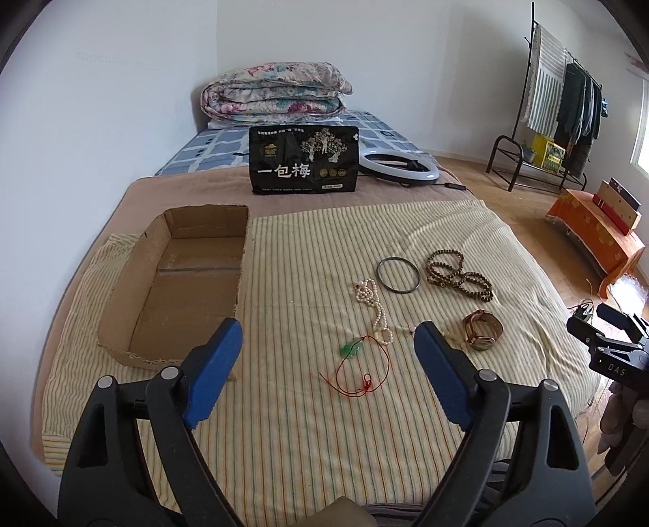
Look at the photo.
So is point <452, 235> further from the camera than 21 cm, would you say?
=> yes
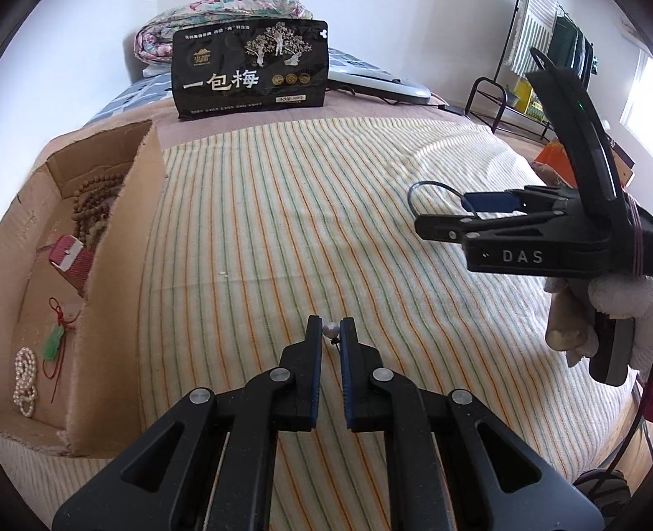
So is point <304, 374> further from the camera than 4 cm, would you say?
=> yes
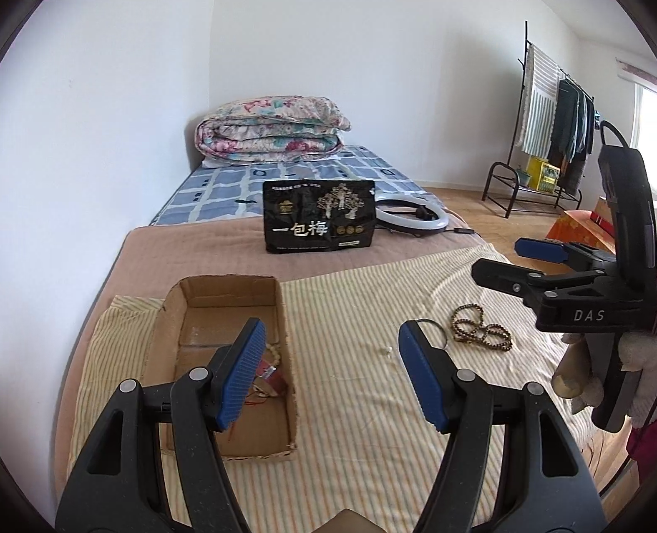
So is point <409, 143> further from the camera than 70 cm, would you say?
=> yes
